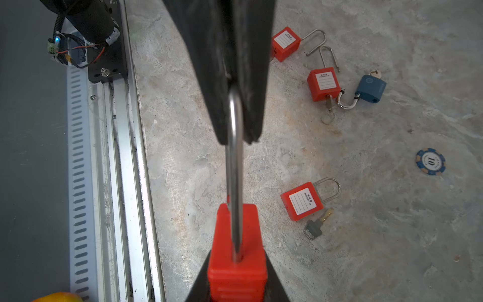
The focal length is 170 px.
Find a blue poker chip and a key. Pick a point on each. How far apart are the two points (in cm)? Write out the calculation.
Blue poker chip: at (430, 159), depth ≈ 26.1 cm
Key: at (312, 231), depth ≈ 24.8 cm
Gap across the image ≈ 21.2 cm
Depth gap = 26.1 − 24.8 = 1.3 cm
Straight-line distance = √(gap across the image² + depth gap²) = √(21.2² + 1.3²) = 21.2 cm
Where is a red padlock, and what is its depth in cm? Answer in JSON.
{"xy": [302, 202], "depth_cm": 24.0}
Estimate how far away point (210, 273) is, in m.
0.061
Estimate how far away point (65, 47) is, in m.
0.326
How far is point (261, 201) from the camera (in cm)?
26.3
